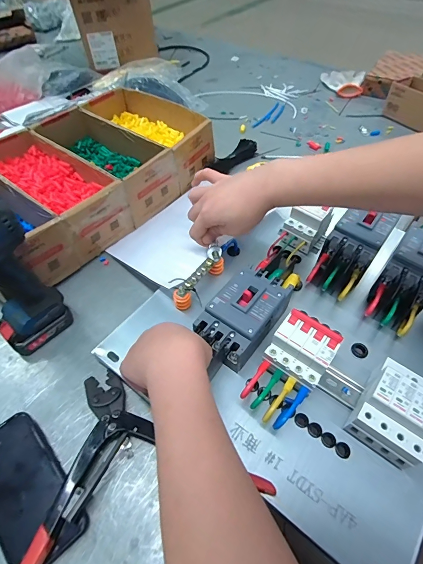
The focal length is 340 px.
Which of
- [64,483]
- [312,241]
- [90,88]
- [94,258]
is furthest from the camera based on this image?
[90,88]

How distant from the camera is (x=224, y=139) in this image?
92.9cm

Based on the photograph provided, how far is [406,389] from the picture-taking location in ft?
1.211

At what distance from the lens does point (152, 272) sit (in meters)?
0.547

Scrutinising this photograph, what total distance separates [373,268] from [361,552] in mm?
544

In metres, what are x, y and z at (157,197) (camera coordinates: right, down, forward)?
(-0.106, -0.165, 0.670)

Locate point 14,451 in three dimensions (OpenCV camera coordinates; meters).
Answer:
(-0.236, 0.202, 0.409)

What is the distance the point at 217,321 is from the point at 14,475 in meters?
0.292

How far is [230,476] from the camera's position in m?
0.247

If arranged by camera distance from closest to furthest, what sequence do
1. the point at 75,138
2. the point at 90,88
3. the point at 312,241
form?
1. the point at 312,241
2. the point at 75,138
3. the point at 90,88

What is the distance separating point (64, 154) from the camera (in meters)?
0.662

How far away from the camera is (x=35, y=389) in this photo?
468 mm

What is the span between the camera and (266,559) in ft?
0.687

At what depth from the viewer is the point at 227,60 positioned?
1229 mm

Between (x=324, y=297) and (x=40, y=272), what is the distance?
449mm

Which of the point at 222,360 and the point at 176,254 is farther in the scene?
the point at 176,254

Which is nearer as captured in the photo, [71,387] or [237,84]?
[71,387]

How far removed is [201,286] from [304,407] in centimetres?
22.9

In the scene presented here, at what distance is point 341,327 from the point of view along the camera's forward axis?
1.629 ft

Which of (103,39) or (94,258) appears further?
(103,39)

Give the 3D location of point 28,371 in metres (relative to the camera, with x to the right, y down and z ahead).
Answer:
(-0.263, 0.128, 0.491)

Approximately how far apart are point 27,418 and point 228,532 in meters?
0.336

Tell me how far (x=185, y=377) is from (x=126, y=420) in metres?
0.172
